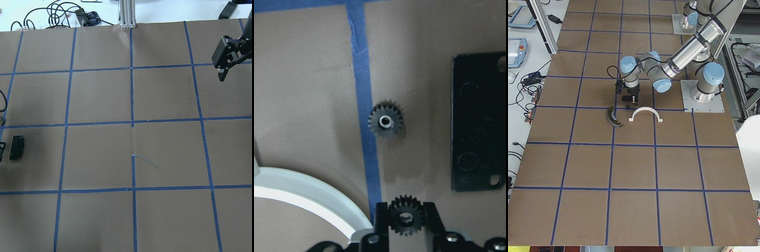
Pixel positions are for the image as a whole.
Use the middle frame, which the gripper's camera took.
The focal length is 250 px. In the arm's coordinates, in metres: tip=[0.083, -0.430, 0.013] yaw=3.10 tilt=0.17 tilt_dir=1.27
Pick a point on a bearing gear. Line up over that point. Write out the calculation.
Bearing gear: pixel (405, 220)
Where the gripper would land: (405, 217)
Error right in the image ≈ 0.001 m
Error up in the image ≈ 0.008 m
Image right, in the arm's axes = (cos(yaw), sin(yaw)) = (cos(3.10), sin(3.10)) = (-0.999, 0.042)
Image up, in the arm's axes = (-sin(yaw), cos(yaw)) = (-0.042, -0.999)
Move = error right · image right + error up · image up = 0.001 · (-0.999, 0.042) + 0.008 · (-0.042, -0.999) = (-0.001, -0.008) m
Target = tip + move = (0.083, -0.430) + (-0.001, -0.008) = (0.082, -0.438) m
Distance to move = √((-0.001)² + (-0.008)²) = 0.008 m
Lined up before the move (within 0.02 m)? 0.008 < 0.02, so yes
